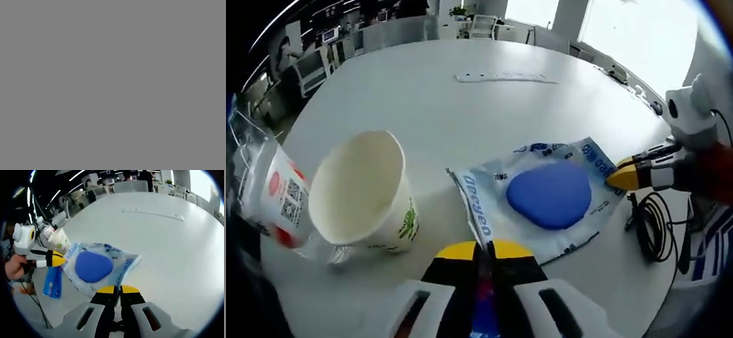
Are the camera and the spot at pixel (143, 291) separated by more than 92 mm?
yep

Please report the distance between the lens and the spot at pixel (106, 226). Answer in millimeters.
It's 265 mm away.

For the spot at pixel (76, 225) and the packet near (78, 281), which is farther from the camera?
Probably the spot at pixel (76, 225).

